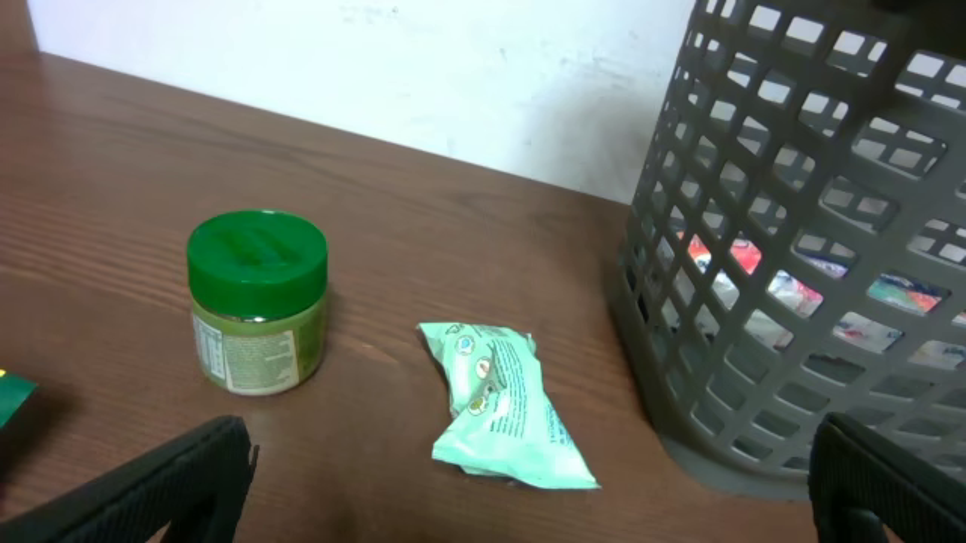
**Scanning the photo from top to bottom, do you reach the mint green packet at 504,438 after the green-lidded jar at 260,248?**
yes

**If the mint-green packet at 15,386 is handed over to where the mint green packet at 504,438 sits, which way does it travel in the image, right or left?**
right

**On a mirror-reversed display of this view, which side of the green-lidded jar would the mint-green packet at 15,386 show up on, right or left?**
right

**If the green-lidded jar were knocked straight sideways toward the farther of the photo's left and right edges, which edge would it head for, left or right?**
right

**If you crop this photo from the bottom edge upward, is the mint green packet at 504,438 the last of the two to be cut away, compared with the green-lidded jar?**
no

